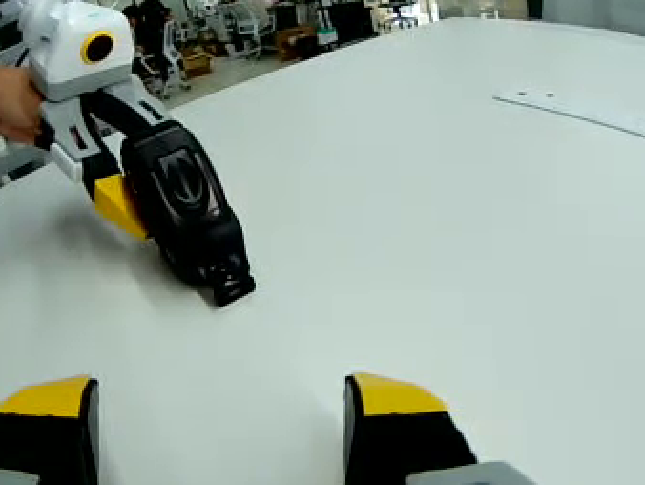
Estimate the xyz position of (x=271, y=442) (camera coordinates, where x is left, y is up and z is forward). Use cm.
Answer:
(1.5, -7.7, 14.2)

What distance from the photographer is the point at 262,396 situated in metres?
0.16

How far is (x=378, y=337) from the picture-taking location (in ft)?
0.59

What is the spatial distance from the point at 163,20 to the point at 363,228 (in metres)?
4.47

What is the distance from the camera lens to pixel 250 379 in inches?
6.65

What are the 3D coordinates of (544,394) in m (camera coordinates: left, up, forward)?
(-0.092, -0.061, 0.136)

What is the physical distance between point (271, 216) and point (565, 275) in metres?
0.19

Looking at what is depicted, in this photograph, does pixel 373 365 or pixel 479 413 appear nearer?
pixel 479 413

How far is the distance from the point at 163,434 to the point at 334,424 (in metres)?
0.07

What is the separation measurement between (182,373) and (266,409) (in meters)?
0.05

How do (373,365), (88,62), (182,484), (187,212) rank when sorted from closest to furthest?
(182,484) → (373,365) → (187,212) → (88,62)

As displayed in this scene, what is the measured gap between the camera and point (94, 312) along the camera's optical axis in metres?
0.21

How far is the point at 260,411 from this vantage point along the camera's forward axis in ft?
0.51

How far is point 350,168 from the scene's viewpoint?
1.036 feet

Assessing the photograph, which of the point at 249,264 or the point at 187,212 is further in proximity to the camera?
the point at 249,264

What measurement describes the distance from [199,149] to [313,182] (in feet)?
0.38

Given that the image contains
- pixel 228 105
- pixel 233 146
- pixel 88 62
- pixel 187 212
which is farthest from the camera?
pixel 228 105

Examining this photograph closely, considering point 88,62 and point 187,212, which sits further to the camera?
point 88,62

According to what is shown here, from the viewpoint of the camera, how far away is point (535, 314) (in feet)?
0.56

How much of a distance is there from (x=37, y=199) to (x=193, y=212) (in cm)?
32.8

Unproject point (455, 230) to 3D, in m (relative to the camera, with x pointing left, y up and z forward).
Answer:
(-0.079, 0.005, 0.231)

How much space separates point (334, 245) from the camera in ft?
0.78

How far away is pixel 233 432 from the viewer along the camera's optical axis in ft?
0.48
